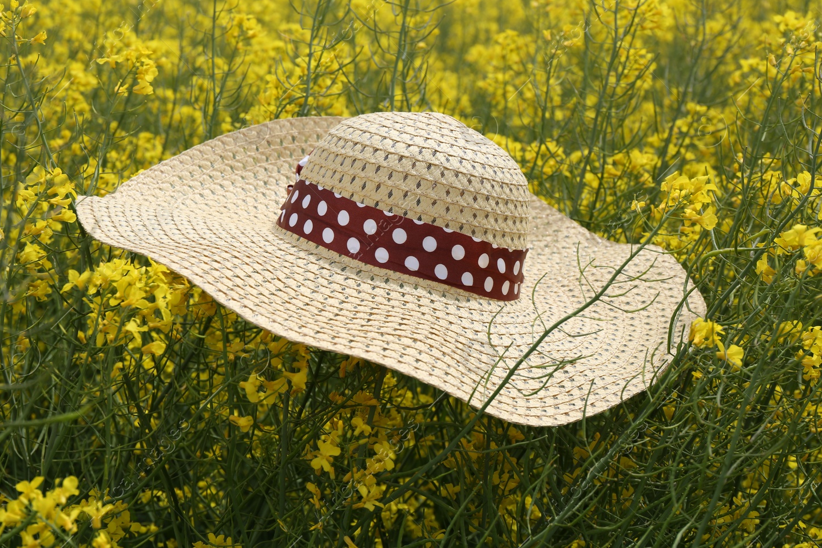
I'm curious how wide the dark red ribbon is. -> About 39 millimetres.
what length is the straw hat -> About 448 millimetres.
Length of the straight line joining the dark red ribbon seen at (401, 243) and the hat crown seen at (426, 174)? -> About 54 millimetres.
